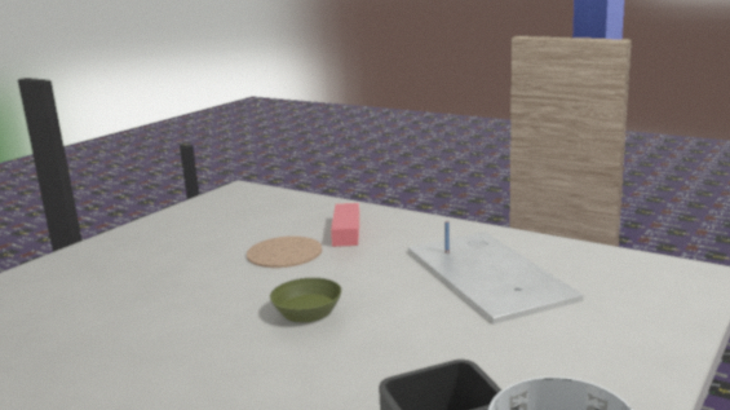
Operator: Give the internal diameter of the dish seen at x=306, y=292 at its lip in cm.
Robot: 8
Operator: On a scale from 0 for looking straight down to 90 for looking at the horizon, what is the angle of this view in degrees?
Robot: 71
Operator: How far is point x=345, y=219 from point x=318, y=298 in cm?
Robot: 20
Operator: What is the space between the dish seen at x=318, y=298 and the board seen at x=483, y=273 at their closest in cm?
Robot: 13
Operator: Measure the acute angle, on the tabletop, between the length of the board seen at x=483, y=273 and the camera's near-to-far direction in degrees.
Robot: 20
